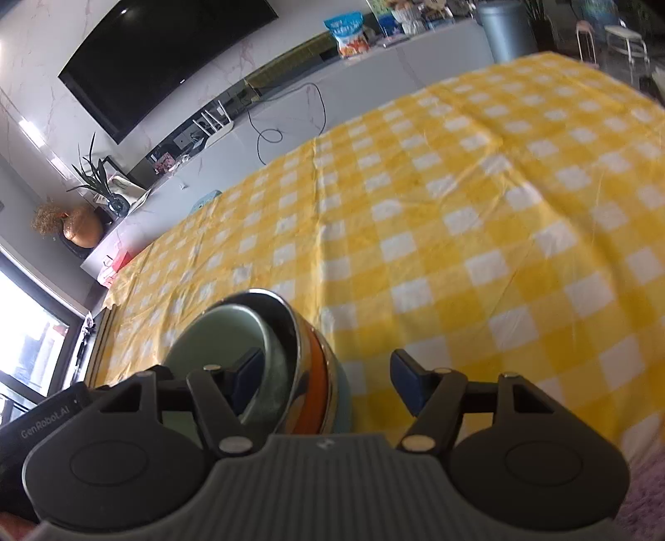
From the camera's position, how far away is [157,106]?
1.42m

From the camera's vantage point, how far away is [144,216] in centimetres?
169.0

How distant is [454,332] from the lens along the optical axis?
20.2cm

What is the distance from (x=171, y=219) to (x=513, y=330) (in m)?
1.93

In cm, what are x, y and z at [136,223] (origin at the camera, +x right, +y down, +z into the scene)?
(-123.5, -36.5, 171.9)

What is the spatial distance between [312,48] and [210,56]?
545 millimetres

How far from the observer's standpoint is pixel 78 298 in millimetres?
1969

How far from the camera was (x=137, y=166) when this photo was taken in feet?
5.59

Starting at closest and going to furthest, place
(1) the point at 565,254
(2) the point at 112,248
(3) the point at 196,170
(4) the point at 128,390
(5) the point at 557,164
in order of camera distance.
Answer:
(4) the point at 128,390 → (1) the point at 565,254 → (5) the point at 557,164 → (3) the point at 196,170 → (2) the point at 112,248

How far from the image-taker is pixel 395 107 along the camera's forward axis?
452 millimetres

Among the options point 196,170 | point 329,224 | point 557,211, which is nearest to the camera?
point 557,211

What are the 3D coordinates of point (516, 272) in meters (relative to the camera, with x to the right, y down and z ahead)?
(0.140, -0.006, 0.201)

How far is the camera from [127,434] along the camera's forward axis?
0.05 m

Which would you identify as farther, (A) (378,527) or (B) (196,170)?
(B) (196,170)

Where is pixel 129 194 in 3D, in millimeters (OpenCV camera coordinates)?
(-1305, -565, 1701)

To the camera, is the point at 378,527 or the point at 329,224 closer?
the point at 378,527

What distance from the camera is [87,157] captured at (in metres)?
1.49

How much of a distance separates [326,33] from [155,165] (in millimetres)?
1334

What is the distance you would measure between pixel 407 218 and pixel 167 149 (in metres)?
1.91

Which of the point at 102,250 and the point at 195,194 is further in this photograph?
the point at 102,250

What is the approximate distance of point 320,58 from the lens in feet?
4.52

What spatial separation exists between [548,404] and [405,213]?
0.25m

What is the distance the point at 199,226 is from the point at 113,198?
1677 mm
